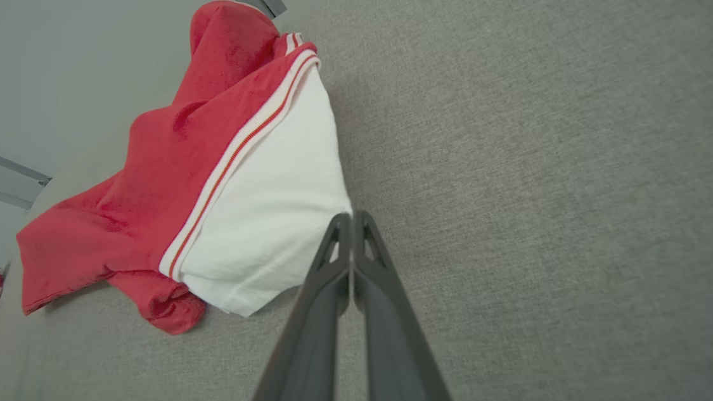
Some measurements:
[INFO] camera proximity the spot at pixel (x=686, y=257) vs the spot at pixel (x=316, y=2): The spot at pixel (x=686, y=257)
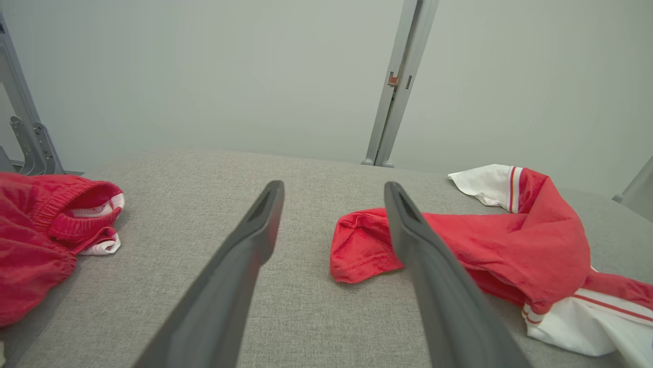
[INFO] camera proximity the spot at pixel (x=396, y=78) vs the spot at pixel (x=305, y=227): The spot at pixel (x=305, y=227)
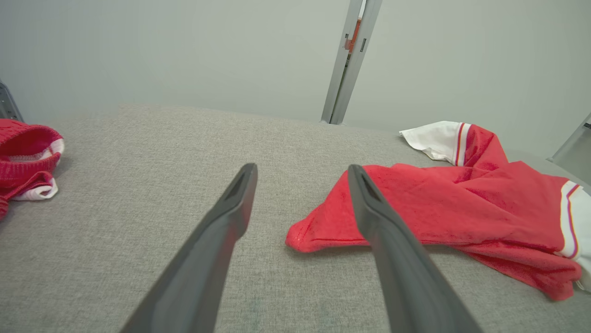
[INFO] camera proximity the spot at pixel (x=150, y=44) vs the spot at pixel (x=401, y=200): The spot at pixel (x=401, y=200)
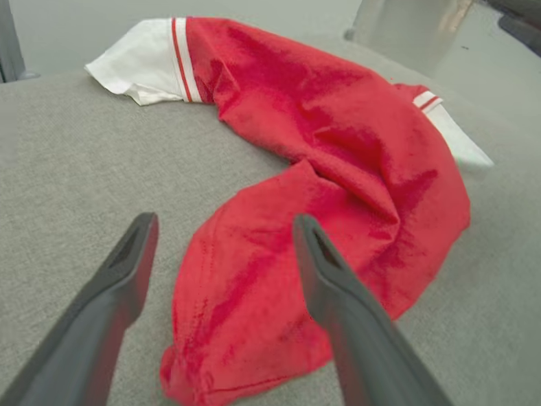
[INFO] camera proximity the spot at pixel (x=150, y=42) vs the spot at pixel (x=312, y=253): The spot at pixel (x=312, y=253)
